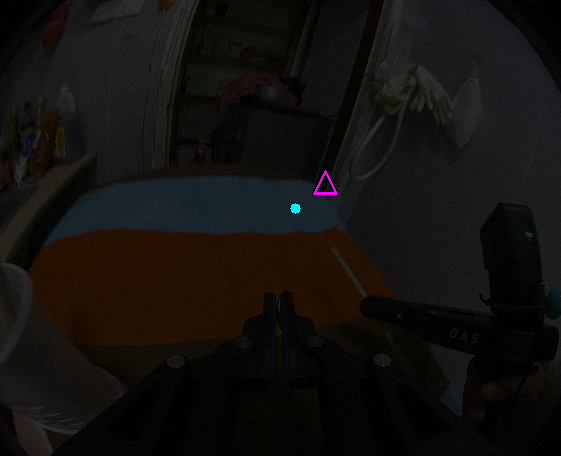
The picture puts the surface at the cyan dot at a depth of thirty-eight centimetres.
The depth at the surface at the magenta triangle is ninety-five centimetres.
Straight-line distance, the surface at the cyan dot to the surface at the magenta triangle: sixty-four centimetres.
